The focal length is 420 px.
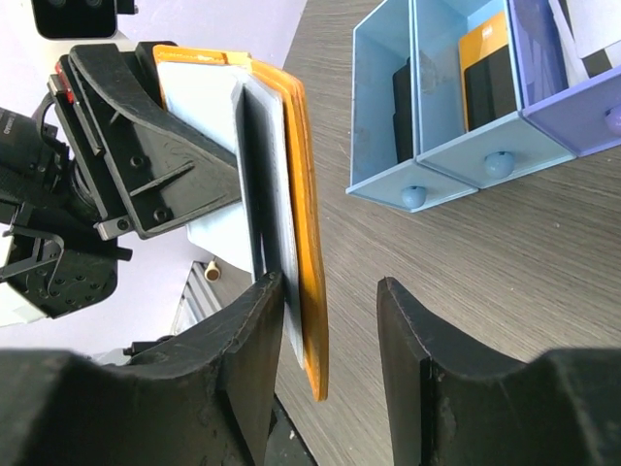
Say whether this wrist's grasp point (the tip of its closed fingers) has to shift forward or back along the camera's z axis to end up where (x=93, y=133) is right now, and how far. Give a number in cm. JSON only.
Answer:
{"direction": "forward", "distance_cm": 7.2}

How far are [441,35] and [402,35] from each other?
62mm

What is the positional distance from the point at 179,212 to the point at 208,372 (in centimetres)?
16.5

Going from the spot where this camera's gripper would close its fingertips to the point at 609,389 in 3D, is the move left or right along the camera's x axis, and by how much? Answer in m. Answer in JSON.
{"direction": "right", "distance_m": 0.017}

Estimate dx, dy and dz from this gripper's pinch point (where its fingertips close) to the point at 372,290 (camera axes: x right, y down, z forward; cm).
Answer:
(5.3, 3.8, 25.3)

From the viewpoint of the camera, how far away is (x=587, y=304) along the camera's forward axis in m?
0.24

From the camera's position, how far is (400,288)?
124 millimetres

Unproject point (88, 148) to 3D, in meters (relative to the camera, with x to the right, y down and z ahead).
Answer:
(-0.116, -0.045, 0.227)

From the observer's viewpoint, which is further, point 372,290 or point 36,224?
point 372,290

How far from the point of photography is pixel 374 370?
377 millimetres

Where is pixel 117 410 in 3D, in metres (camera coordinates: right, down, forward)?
(-0.020, 0.018, 0.044)

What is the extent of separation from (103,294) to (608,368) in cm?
36.3

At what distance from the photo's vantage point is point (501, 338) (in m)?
0.28

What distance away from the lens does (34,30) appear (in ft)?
0.75

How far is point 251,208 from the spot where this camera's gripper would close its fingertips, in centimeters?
3.8

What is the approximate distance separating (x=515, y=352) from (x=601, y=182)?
0.406ft

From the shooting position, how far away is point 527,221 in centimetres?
28.6

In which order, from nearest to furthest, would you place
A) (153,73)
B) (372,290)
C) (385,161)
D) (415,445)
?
(415,445)
(153,73)
(385,161)
(372,290)

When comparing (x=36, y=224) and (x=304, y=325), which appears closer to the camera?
(x=304, y=325)

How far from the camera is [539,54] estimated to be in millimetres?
250

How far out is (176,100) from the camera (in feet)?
0.65

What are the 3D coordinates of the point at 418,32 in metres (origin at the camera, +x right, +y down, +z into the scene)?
(0.083, -0.153, 0.314)

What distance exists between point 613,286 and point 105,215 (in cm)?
28.9

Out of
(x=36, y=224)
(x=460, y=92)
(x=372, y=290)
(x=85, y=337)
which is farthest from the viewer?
(x=85, y=337)

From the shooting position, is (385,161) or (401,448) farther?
(385,161)

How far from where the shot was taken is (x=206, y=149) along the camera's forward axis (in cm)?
18.5

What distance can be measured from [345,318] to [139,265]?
49.2 cm
